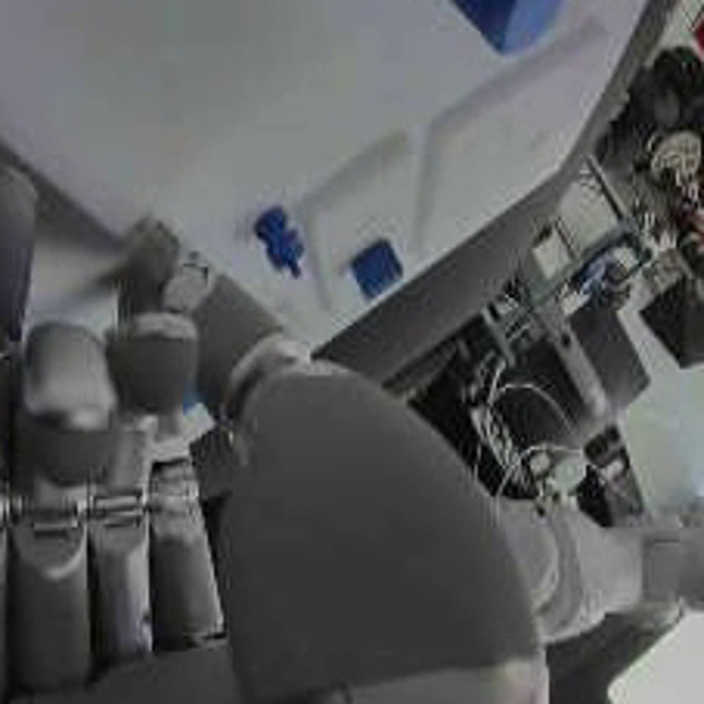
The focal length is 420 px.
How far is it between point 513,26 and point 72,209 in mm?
110

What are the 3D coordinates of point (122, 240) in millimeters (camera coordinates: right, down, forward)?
(-72, -31, 119)

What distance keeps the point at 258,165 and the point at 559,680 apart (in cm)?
289.5

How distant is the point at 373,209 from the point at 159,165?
0.104 meters

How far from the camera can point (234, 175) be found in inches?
5.18

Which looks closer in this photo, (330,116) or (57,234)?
(57,234)

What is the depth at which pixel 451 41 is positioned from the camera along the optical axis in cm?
14.4

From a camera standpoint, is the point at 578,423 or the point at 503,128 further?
the point at 578,423

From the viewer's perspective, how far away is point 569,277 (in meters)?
1.257

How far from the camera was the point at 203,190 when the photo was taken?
0.420ft

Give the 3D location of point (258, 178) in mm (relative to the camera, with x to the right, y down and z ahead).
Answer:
(-30, -49, 141)

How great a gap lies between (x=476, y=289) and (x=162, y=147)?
0.508m

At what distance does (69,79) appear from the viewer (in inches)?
2.74

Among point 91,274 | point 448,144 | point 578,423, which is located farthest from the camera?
point 578,423

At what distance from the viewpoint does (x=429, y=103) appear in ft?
0.547

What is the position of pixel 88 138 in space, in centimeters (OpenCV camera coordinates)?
(-6.2, -4.5, 8.5)

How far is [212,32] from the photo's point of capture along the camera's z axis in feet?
0.285

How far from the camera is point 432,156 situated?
0.189 metres

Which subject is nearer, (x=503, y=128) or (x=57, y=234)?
(x=57, y=234)

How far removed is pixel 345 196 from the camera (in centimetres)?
16.8

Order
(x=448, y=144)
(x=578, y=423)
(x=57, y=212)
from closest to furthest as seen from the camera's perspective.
(x=57, y=212) → (x=448, y=144) → (x=578, y=423)

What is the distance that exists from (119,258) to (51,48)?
70 millimetres

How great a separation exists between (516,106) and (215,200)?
0.149 m
